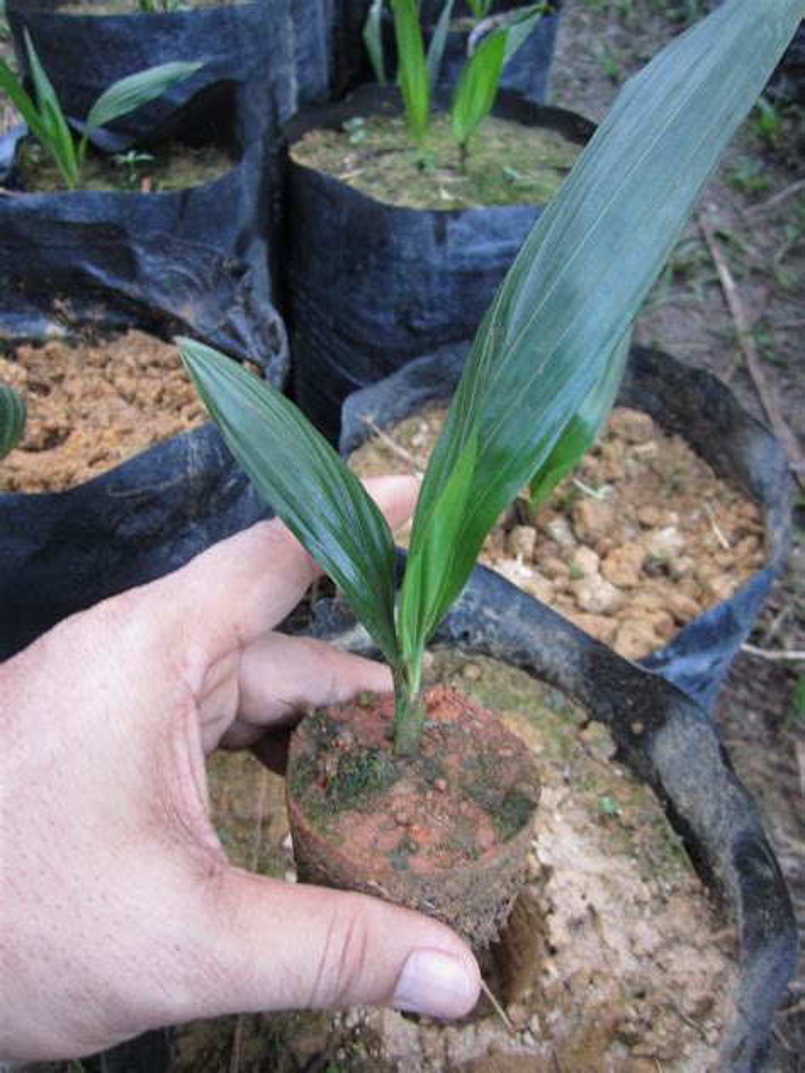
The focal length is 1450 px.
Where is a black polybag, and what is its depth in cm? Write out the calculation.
Position in the image: (673, 415)
Endpoints: (425, 357), (782, 564)
Span in the image = √((782 − 425)² + (564 − 357)²) = 413 px
True span ≈ 18.0 cm
Distance = focal length × true span / span in the image = 1450 × 18.0 / 413 = 63.2 cm
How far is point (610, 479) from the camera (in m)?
0.633
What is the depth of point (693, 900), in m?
0.471
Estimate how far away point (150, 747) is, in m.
0.407
